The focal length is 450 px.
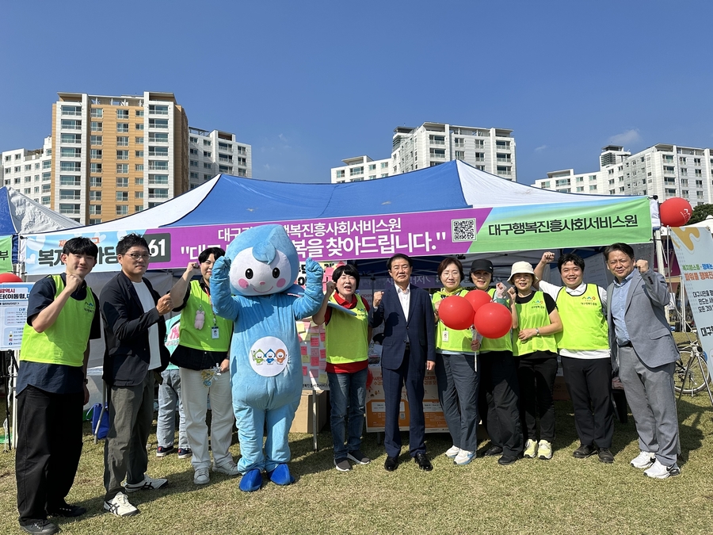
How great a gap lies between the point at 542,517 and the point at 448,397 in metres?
1.15

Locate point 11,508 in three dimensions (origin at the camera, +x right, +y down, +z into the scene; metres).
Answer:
(-2.22, 1.55, 2.90)

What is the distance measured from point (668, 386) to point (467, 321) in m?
1.50

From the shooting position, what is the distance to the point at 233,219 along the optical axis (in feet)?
17.3

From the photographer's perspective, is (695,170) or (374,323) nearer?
(374,323)

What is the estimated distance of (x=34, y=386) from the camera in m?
2.51

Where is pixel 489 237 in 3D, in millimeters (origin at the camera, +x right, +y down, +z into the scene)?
(1302, -295, 4414)

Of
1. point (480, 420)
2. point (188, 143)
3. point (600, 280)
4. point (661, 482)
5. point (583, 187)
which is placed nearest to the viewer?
point (661, 482)

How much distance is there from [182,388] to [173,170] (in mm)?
55387

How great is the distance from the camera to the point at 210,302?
11.0ft

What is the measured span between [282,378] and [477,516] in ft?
4.86

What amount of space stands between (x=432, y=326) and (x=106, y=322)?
2.29 m

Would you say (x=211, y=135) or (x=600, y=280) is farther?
(x=211, y=135)

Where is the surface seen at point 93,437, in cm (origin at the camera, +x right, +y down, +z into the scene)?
(-269, 173, 459)

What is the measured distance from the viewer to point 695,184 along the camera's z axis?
222 ft

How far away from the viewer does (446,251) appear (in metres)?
4.46

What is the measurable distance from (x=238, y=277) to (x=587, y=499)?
106 inches

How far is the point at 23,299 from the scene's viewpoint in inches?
171

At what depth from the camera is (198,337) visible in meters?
3.24

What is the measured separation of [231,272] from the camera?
123 inches

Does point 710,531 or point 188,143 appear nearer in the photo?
point 710,531

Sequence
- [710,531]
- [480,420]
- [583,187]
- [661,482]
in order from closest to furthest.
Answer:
[710,531] → [661,482] → [480,420] → [583,187]

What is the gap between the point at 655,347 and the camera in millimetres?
3270
